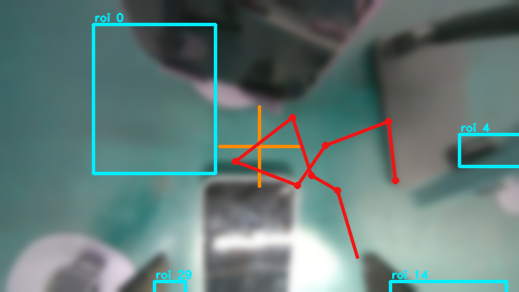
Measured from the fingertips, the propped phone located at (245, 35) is 92 mm away.
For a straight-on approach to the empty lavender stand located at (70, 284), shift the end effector 126 mm to the left and 42 mm down.
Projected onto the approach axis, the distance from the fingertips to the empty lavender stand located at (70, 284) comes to 21 mm.
